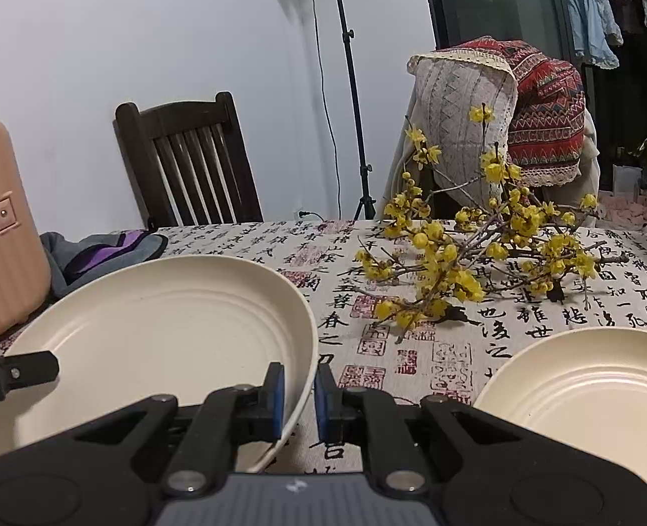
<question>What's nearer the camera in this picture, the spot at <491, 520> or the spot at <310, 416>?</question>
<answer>spot at <491, 520></answer>
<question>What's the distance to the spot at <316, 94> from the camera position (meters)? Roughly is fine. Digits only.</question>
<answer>1.62</answer>
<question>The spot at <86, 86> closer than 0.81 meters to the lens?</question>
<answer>yes</answer>
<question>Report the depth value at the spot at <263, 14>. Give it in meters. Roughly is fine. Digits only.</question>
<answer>1.19</answer>
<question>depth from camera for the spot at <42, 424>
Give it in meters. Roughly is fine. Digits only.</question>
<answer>0.14</answer>
